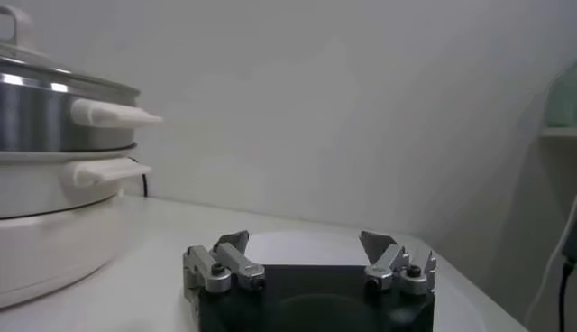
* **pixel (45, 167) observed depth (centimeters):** 26.3
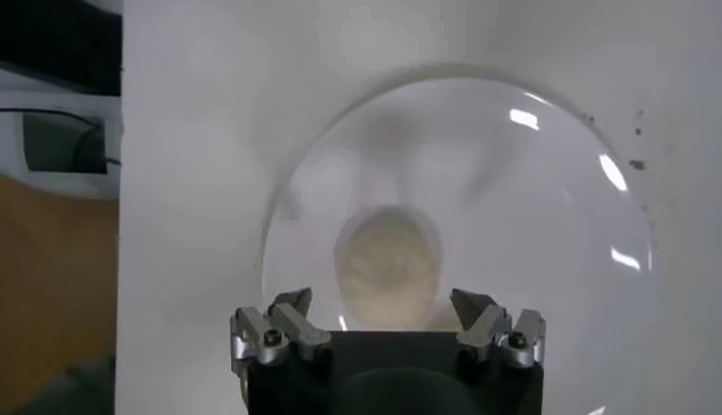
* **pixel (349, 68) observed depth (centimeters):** 30.5
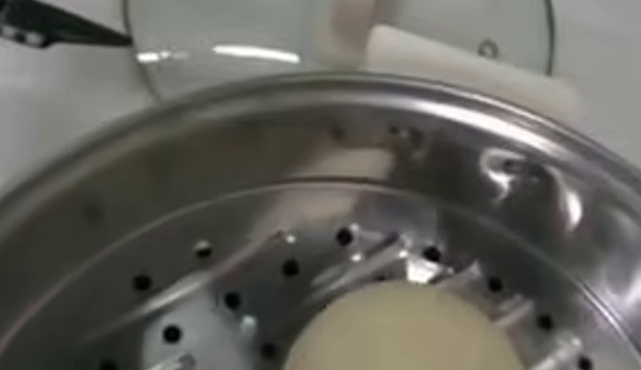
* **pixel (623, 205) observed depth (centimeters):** 23.4
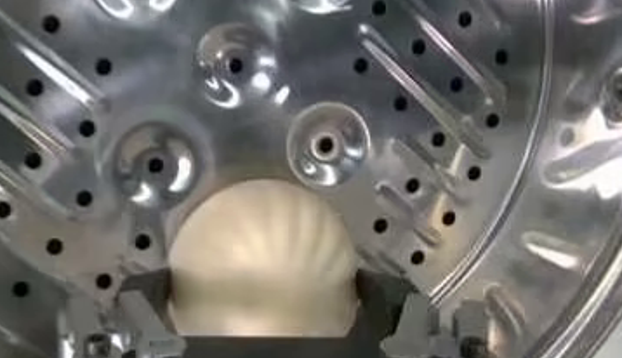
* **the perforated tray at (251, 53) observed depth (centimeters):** 22.1
